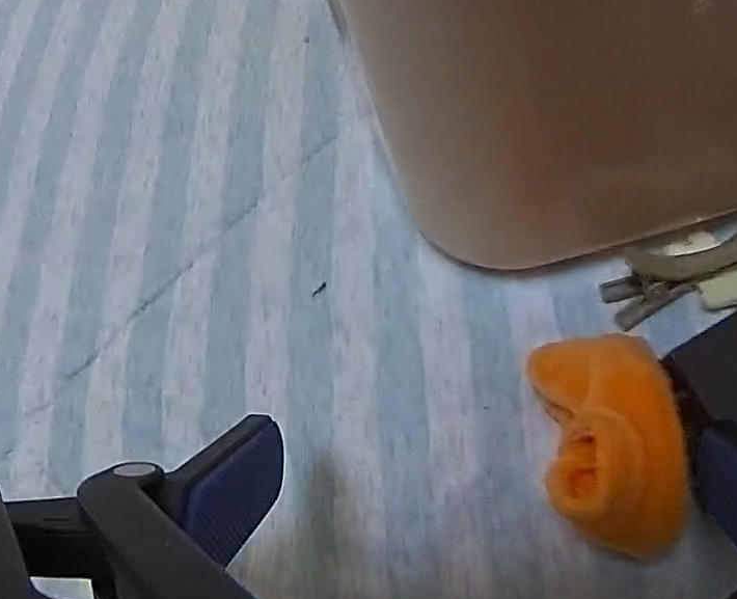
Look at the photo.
Find the depth of point (449,175).
A. 40 mm
B. 108 mm
C. 65 mm
D. 177 mm
Answer:
D.
Find the depth of point (124,435).
A. 336 mm
B. 898 mm
C. 550 mm
D. 206 mm
Answer:
D.
Find the depth of point (719,294).
A. 324 mm
B. 197 mm
Answer:
B.
Find the depth of point (644,234).
A. 201 mm
B. 282 mm
Answer:
A.
Find the depth of point (581,345).
A. 93 mm
B. 173 mm
Answer:
B.
Find the depth of point (698,67).
A. 80 mm
B. 25 mm
C. 45 mm
D. 143 mm
Answer:
D.
